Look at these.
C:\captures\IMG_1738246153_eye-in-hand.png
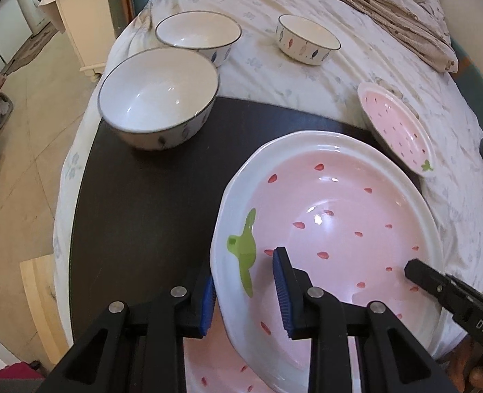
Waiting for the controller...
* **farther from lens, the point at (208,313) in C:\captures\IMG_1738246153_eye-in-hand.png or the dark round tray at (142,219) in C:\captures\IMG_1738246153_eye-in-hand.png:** The dark round tray at (142,219) in C:\captures\IMG_1738246153_eye-in-hand.png
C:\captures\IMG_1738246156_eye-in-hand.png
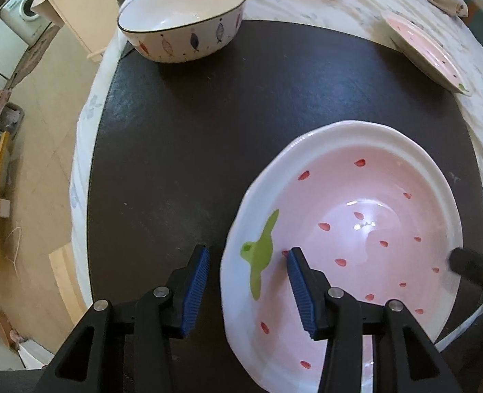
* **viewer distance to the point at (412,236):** 12.7 cm
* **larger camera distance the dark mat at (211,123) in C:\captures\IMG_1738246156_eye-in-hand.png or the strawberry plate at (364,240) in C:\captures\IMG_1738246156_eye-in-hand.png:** The dark mat
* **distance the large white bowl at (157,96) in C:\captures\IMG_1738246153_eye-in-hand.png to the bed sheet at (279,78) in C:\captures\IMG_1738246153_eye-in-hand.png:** 16.7 cm
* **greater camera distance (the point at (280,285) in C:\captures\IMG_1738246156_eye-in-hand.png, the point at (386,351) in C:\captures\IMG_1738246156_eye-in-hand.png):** The point at (280,285) in C:\captures\IMG_1738246156_eye-in-hand.png
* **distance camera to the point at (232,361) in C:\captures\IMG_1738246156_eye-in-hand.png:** 12.3 cm
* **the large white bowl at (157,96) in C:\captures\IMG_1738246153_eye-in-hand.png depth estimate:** 19.3 cm
